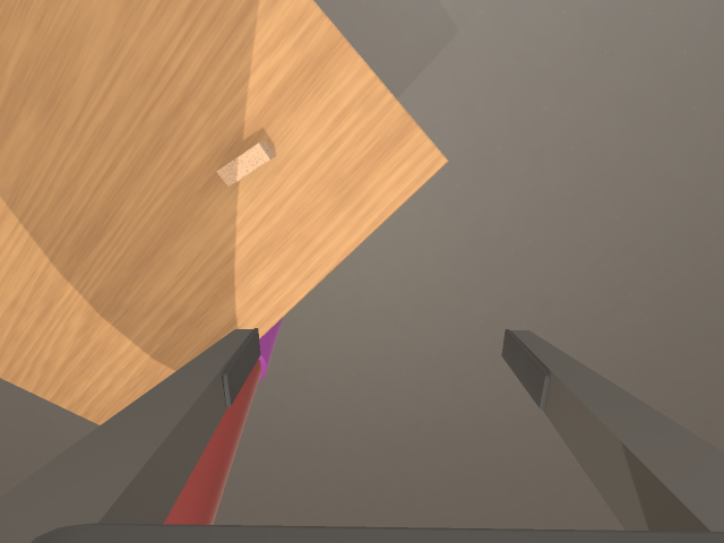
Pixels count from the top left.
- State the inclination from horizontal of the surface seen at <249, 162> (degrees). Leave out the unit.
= 0
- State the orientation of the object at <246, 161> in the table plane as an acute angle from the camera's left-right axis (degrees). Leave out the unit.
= 30
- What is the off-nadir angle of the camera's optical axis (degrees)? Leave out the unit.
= 27
